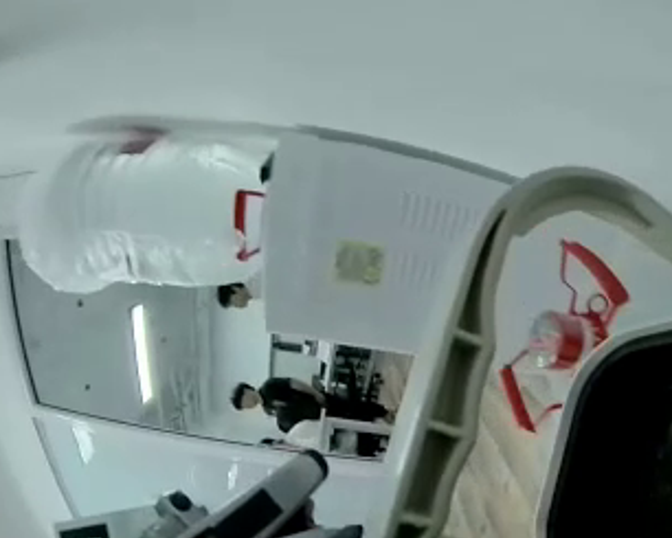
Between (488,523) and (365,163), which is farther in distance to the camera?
(488,523)

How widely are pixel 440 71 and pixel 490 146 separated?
17.3 centimetres

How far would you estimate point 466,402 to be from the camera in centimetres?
7.5

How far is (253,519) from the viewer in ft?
0.552

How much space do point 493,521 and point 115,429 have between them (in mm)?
1962

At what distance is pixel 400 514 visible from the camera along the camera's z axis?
0.065 m

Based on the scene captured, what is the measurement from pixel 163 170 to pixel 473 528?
1.870 m

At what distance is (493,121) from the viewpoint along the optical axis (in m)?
0.273

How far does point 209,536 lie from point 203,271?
1.487ft

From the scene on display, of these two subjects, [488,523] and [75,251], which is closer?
[75,251]

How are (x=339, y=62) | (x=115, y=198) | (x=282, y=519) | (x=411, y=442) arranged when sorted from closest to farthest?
(x=411, y=442)
(x=282, y=519)
(x=339, y=62)
(x=115, y=198)

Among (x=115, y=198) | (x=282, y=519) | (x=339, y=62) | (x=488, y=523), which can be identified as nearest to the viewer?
(x=282, y=519)

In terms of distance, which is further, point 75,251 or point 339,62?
point 75,251

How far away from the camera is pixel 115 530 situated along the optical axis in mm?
155

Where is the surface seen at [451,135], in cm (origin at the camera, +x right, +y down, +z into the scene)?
(11.9, -14.9, 35.1)

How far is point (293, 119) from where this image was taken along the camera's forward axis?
39.9 centimetres

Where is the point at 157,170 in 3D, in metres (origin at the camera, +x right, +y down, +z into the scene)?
(-0.278, -0.164, 0.513)

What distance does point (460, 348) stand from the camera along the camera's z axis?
0.261ft

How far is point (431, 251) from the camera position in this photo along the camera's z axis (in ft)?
1.536

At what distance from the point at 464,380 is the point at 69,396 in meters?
3.510

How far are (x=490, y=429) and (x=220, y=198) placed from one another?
1454mm

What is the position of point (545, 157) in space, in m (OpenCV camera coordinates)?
(0.213, -0.129, 0.317)

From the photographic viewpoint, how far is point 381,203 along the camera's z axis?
1.508 ft
